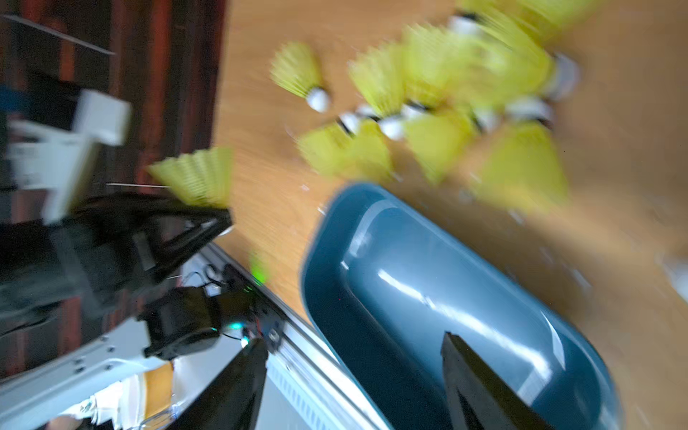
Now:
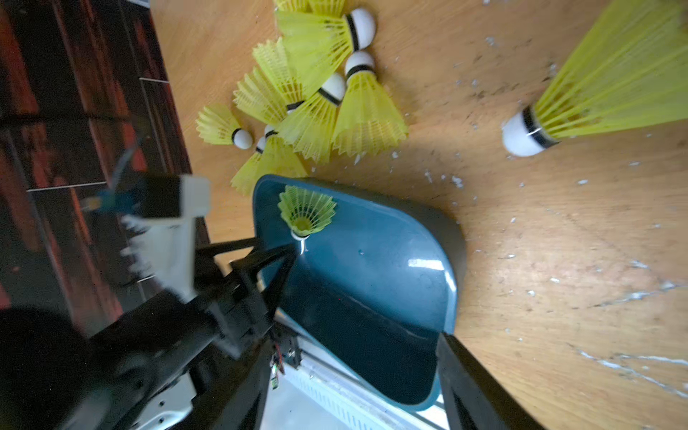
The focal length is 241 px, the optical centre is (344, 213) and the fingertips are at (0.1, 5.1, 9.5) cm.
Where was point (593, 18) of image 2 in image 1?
out of view
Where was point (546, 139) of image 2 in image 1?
out of view
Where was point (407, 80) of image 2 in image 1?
[576, 157]
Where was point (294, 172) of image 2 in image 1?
[377, 170]
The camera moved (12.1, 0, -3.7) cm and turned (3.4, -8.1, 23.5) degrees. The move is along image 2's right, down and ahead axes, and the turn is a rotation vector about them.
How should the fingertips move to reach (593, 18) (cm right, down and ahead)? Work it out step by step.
Match in image 1: out of view, so can't triangulate
Depth ≈ 12.8 cm
Right of the camera ≈ 13.3 cm
Down from the camera ≈ -9.8 cm
Offset = (right, down, depth) − fingertips = (13.3, -9.8, 12.8) − (0.1, 5.1, 9.5) = (13.2, -14.9, 3.3) cm
Between the fingers? no
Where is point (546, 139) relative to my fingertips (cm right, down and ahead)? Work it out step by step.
Match in image 1: out of view, so can't triangulate
Depth ≈ 13.2 cm
Right of the camera ≈ 11.1 cm
Down from the camera ≈ -3.8 cm
Offset = (right, down, depth) − fingertips = (11.1, -3.8, 13.2) − (0.1, 5.1, 9.5) = (11.0, -8.9, 3.7) cm
Between the fingers? no
